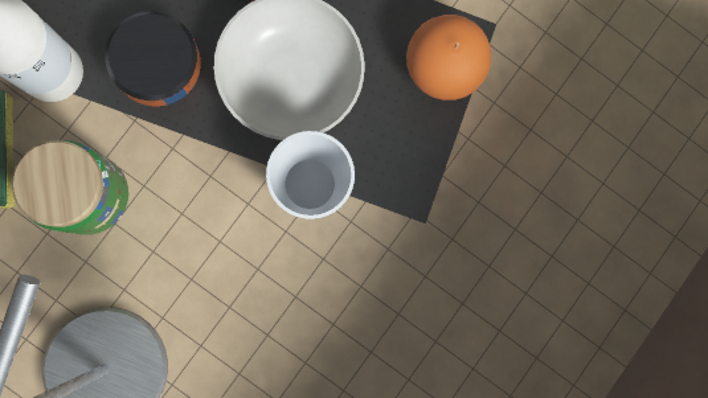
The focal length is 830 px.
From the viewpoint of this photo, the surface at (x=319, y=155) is 789 millimeters away.
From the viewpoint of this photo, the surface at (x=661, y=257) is 827 millimeters away.
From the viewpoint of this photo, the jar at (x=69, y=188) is 693 millimeters away.
